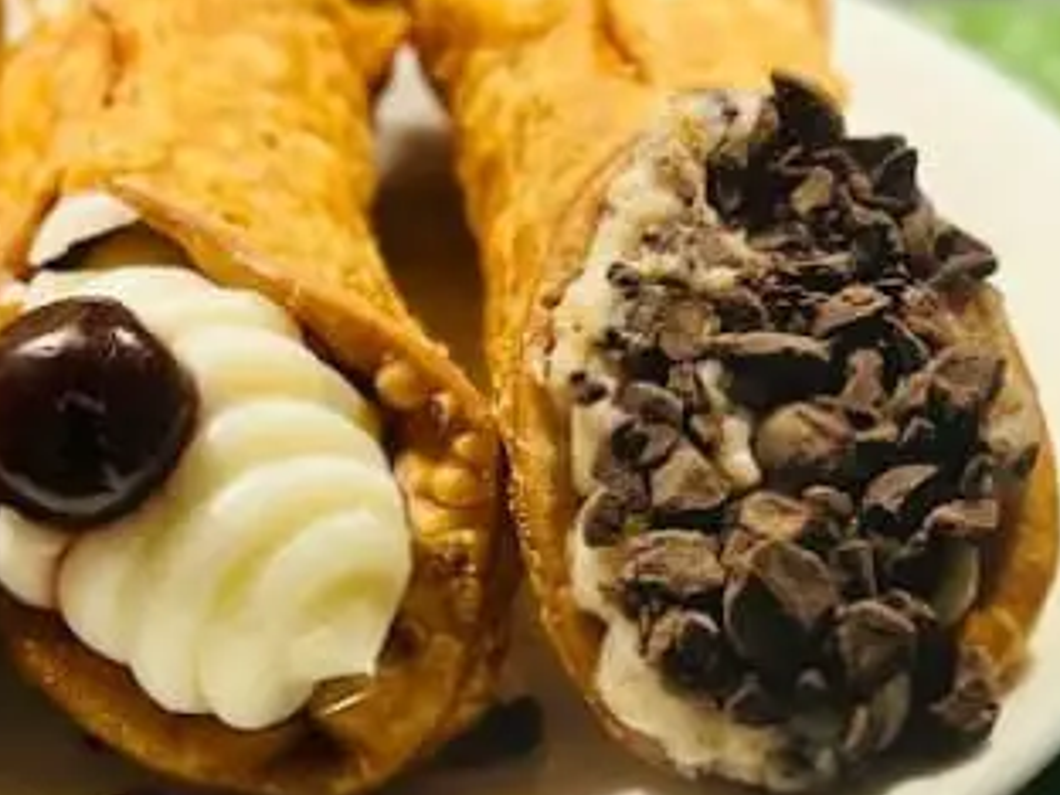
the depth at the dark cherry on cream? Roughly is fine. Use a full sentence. The estimated depth of the dark cherry on cream from the camera is 40cm.
